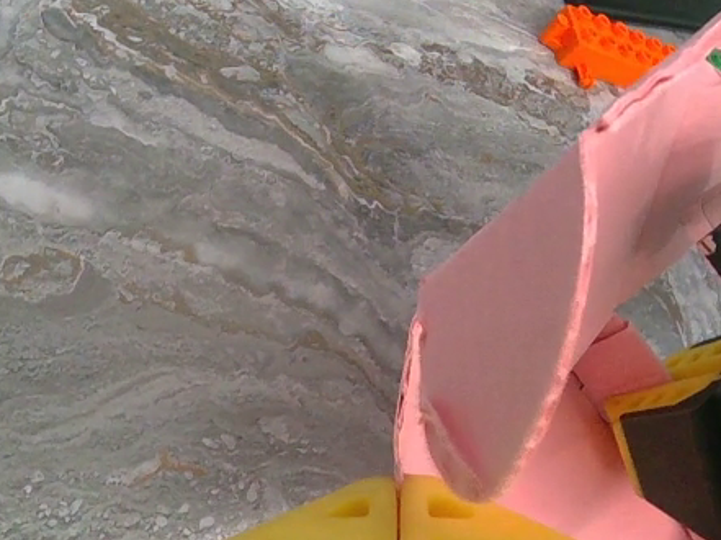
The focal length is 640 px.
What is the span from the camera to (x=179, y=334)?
205 millimetres

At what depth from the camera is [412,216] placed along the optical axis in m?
0.27

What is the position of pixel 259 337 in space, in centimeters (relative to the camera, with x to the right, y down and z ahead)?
(-3.4, 2.3, 21.7)

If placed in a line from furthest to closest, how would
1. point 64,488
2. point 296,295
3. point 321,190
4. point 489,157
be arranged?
point 489,157, point 321,190, point 296,295, point 64,488

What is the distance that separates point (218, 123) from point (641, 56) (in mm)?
279

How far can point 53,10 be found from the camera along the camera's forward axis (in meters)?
0.23

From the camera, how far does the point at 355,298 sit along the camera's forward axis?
0.792ft

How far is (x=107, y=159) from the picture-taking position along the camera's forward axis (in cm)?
21.9

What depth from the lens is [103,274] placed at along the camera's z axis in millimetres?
202

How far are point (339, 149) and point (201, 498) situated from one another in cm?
14.7

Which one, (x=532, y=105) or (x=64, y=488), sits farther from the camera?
(x=532, y=105)

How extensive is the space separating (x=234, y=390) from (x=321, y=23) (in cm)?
17.9

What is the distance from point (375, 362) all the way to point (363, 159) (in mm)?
90

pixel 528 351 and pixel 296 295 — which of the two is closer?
pixel 528 351

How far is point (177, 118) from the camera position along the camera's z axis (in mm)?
239

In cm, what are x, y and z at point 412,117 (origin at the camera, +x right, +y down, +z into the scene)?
(2.4, -7.1, 29.9)

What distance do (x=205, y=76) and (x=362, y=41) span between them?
0.09 metres

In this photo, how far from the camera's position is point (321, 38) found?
29.3cm

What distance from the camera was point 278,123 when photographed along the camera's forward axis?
0.26 metres

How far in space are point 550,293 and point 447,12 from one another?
1.018ft

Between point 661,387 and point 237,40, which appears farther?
point 237,40

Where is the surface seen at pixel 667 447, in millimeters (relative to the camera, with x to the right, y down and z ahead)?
(96, 56, 196)

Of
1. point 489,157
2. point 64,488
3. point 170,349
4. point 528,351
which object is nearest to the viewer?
point 528,351
